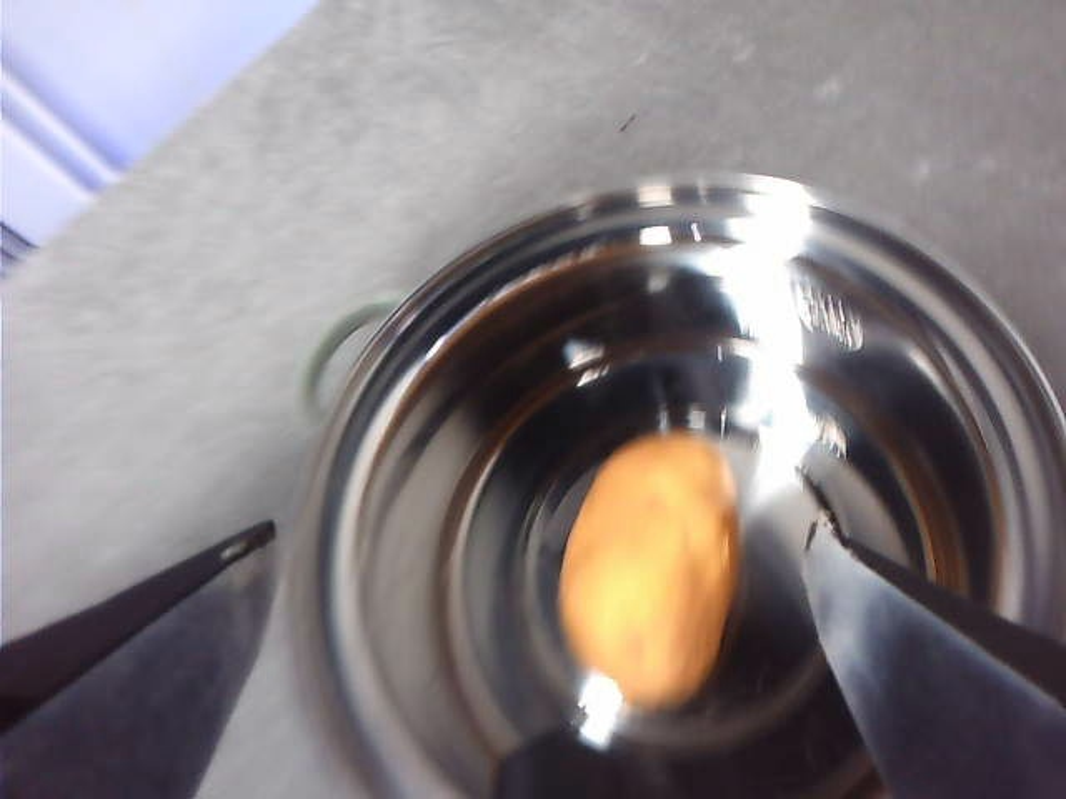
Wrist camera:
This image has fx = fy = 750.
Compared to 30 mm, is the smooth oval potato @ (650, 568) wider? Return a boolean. true
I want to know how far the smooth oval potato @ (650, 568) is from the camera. It's 248 mm away.
